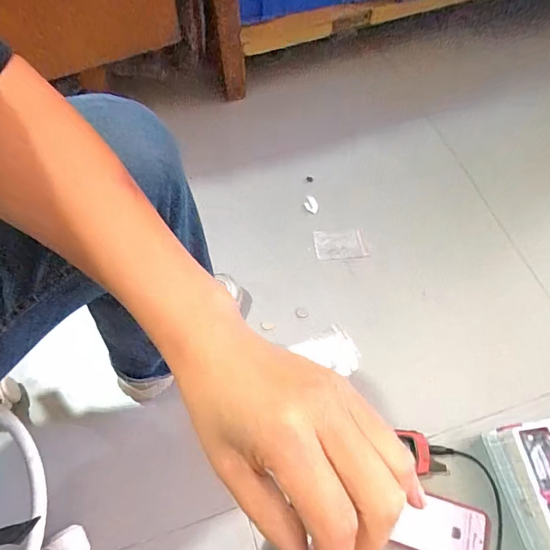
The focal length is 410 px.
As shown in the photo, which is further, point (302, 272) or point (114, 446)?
point (302, 272)

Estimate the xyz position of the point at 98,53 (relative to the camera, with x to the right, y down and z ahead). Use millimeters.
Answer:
(-333, -417, 778)

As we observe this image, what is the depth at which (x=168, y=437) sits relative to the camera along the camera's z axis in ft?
1.986

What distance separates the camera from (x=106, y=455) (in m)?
0.588

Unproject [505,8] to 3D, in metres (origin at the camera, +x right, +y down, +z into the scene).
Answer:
(0.508, -0.586, 0.949)

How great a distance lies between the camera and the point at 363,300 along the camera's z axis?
77.9 cm

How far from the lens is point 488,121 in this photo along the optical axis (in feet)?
3.823

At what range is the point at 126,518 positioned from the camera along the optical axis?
1.802ft

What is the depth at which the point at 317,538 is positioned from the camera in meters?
0.141

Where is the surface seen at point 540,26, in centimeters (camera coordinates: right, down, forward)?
(60.6, -56.6, 98.5)

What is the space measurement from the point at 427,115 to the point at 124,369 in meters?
1.054

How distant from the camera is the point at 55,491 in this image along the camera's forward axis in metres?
0.552

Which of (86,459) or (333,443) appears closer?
(333,443)

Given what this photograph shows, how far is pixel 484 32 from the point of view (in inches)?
39.04

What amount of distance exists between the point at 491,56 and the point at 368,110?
31.0 cm

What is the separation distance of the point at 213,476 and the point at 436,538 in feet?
1.038

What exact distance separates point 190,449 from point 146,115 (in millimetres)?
487

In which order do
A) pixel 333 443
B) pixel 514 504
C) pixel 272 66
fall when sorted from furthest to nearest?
1. pixel 272 66
2. pixel 514 504
3. pixel 333 443

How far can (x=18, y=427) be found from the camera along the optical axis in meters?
0.514

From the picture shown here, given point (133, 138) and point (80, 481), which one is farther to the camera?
point (80, 481)

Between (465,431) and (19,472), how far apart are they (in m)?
0.675

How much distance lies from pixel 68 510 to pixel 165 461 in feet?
0.470

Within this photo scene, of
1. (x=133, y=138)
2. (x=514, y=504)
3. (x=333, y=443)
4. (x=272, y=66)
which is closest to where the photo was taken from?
(x=333, y=443)
